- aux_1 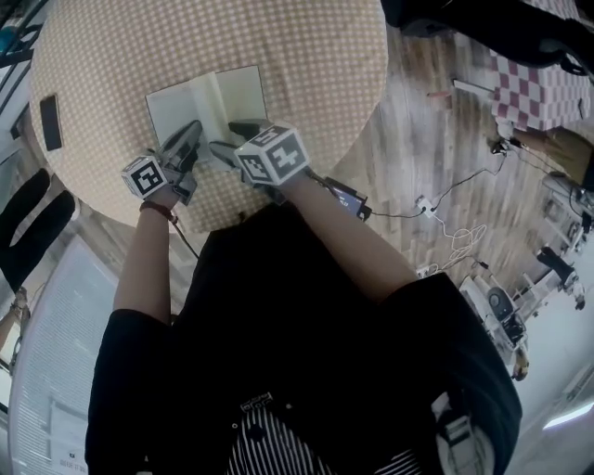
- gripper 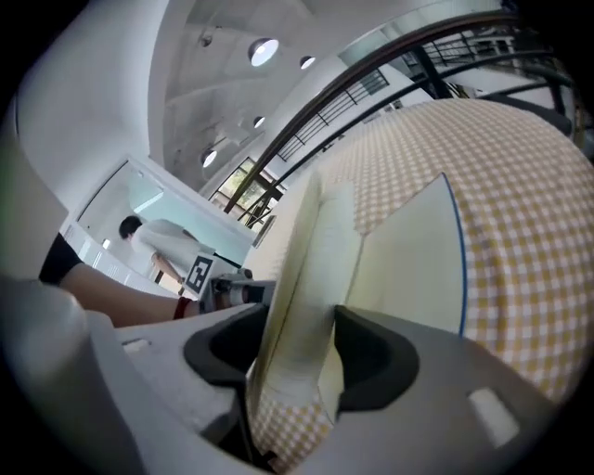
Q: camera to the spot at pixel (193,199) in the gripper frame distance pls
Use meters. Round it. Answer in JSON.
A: {"result_m": 1.4}
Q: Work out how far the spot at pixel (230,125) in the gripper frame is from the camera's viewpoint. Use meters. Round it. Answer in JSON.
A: {"result_m": 3.6}
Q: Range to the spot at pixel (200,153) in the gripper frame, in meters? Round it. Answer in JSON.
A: {"result_m": 3.9}
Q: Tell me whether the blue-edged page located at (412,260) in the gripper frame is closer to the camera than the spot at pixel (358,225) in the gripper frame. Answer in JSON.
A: {"result": true}
